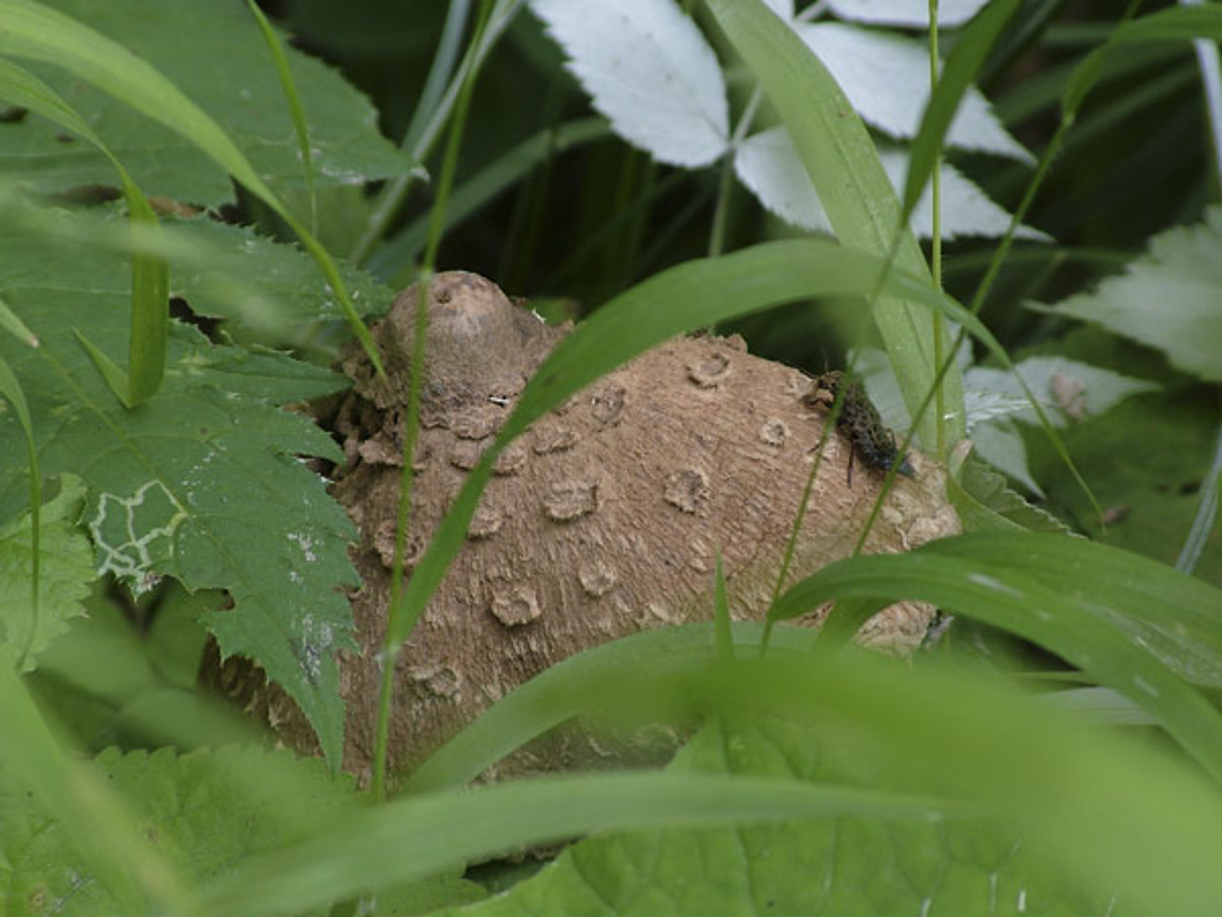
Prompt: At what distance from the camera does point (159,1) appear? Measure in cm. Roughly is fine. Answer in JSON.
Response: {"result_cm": 37}

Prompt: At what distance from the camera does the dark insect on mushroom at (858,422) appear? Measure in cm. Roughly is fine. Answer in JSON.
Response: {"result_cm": 30}

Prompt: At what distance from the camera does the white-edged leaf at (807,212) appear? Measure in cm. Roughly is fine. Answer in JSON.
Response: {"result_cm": 33}

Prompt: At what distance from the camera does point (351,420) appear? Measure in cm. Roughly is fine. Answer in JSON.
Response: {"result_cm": 31}

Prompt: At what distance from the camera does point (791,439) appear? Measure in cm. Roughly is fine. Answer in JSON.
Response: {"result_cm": 30}

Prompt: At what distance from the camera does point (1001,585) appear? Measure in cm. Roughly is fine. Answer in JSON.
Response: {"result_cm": 22}

